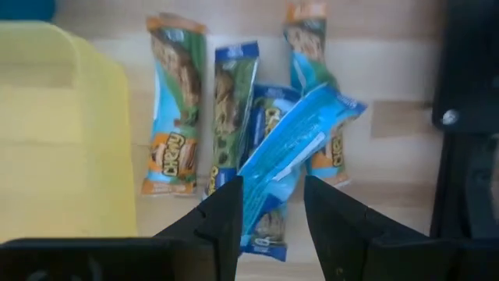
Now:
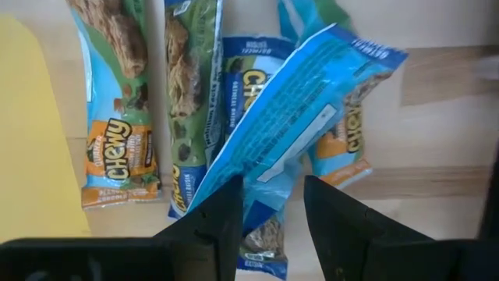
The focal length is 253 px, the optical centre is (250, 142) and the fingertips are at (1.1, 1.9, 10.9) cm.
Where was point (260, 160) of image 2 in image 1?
[276, 165]
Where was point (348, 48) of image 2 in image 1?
[333, 99]
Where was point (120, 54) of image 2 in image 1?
[184, 90]
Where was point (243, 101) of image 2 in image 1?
[264, 127]
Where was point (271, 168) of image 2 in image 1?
[283, 170]
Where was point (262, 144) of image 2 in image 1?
[278, 154]
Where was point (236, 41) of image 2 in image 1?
[261, 87]
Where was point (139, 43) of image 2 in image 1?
[197, 84]
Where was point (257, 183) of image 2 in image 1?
[272, 181]
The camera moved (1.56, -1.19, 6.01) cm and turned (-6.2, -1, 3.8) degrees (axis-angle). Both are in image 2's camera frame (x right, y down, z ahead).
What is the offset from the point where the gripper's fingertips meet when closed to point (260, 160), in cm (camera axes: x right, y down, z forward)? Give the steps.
Match in image 1: (276, 165)
Lens distortion: small
With the camera's turn undone = (276, 165) rotated by (6.2, 1, -3.8) degrees = (281, 136)
Parallax in y = 136 − 160 = -24 px
Pixels from centre = 136 − 142 = -6 px
Depth = (focal length × move down − pixels from centre × move ahead) ÷ parallax = (253 × (-1.19) − (-6) × 6.01) ÷ (-24) = (-301.07 − (-36.06)) ÷ (-24) = -265.01 ÷ (-24) = 11.0 cm
Right of the camera = (x − centre x) × depth ÷ focal length = (260 − 250) × 11.0 ÷ 253 = 0.4 cm
Down from the camera = (y − centre y) × depth ÷ focal length = (160 − 142) × 11.0 ÷ 253 = 0.8 cm
Offset = (right, down, depth) − fingertips = (0.4, 0.8, 11.0) − (1.1, 1.9, 10.9) = (-0.7, -1.1, 0.1) cm
Between the fingers? yes
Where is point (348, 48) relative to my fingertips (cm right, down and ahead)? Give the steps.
Match in image 1: (333, 99)
Lens distortion: small
With the camera's turn undone = (333, 99) rotated by (6.2, 1, -3.8) degrees = (336, 64)
Parallax in y = 64 − 48 = 16 px
Pixels from centre = 64 − 142 = -78 px
Depth = (focal length × move down − pixels from centre × move ahead) ÷ parallax = (253 × (-1.19) − (-78) × 6.01) ÷ 16 = (-301.07 − (-468.78)) ÷ 16 = 167.71 ÷ 16 = 10.5 cm
Right of the camera = (x − centre x) × depth ÷ focal length = (348 − 250) × 10.5 ÷ 253 = 4.1 cm
Down from the camera = (y − centre y) × depth ÷ focal length = (48 − 142) × 10.5 ÷ 253 = -3.9 cm
Offset = (right, down, depth) − fingertips = (4.1, -3.9, 10.5) − (1.1, 1.9, 10.9) = (3.0, -5.8, -0.4) cm
Between the fingers? no
